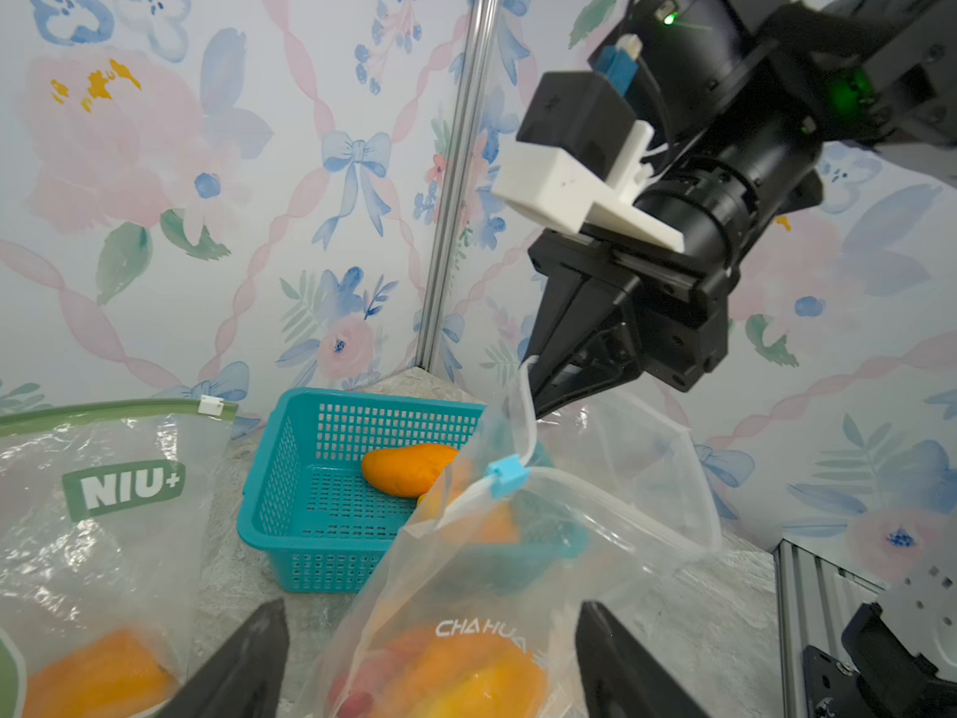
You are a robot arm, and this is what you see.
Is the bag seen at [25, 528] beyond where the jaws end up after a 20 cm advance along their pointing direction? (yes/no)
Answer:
no
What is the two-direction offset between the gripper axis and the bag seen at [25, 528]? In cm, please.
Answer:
left 20.0 cm / down 6.4 cm
